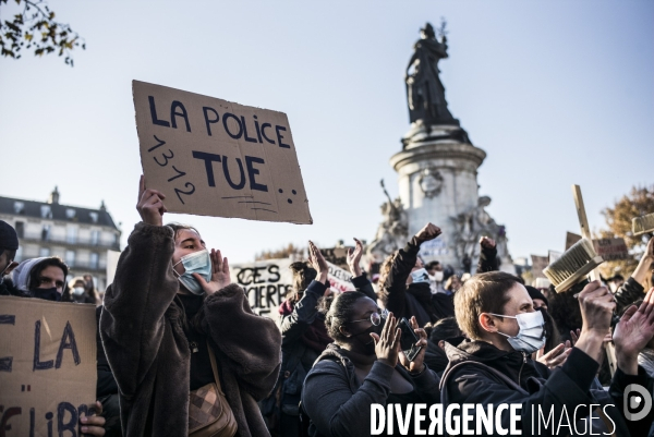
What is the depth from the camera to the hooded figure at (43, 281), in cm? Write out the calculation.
Edge pixels: (11, 278), (66, 278)
Real size parallel to the image plane: about 34.4 cm
Size in pixels = 66 - 11 = 55 px
Focal length: about 690 px
Depth = focal length * real size / size in pixels = 690 * 34.4 / 55 = 431.6 cm
